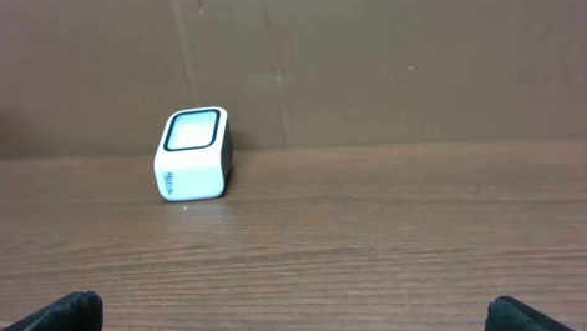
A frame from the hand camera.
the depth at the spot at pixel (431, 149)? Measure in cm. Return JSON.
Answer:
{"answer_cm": 58.7}
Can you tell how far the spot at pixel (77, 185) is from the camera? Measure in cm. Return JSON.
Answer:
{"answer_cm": 63.2}
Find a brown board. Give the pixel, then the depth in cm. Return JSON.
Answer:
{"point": [423, 43], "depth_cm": 54.7}
